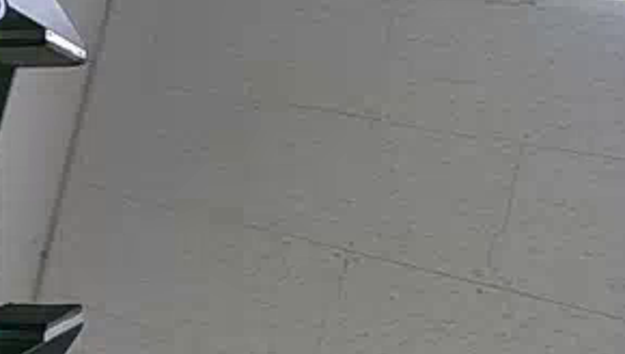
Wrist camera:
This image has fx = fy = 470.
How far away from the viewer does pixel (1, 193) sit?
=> 40.7 inches
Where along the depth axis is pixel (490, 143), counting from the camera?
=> 38.6 inches
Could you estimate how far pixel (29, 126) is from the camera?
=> 42.5 inches
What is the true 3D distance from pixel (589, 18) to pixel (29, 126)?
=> 49.6 inches
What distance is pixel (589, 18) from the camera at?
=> 38.1 inches
